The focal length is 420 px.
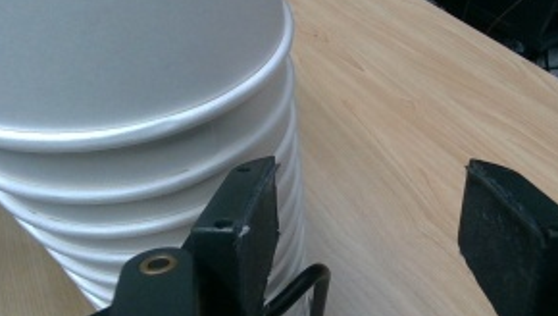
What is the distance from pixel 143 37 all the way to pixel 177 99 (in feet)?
0.050

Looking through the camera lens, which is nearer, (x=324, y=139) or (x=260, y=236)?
(x=260, y=236)

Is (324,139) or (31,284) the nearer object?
(31,284)

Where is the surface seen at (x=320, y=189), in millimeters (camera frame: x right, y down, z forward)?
(36, 27, 353)

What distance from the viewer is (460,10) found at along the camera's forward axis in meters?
1.572

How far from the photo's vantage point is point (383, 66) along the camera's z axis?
0.484 m

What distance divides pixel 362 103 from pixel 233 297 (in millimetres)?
384

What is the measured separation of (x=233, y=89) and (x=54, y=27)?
0.037 m

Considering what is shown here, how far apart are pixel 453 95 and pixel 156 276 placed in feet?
1.441

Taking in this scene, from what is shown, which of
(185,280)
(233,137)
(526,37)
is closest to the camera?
(185,280)

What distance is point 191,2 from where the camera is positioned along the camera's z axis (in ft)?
0.281

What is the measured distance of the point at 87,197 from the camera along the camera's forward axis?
0.105m

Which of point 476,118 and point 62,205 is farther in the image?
point 476,118

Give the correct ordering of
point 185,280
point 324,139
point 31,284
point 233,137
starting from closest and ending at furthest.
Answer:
point 185,280 → point 233,137 → point 31,284 → point 324,139

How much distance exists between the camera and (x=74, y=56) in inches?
3.29

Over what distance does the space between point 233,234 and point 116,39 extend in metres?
0.044

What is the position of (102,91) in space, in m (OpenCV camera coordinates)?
(-0.035, -0.013, 0.089)

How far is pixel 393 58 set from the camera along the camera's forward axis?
495 mm

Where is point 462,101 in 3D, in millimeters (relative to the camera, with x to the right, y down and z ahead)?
(199, -62, 434)

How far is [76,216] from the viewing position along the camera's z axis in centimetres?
11.1

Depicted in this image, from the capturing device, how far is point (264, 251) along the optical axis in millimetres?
86

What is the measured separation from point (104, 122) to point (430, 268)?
26.6 centimetres

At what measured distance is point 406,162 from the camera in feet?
1.220
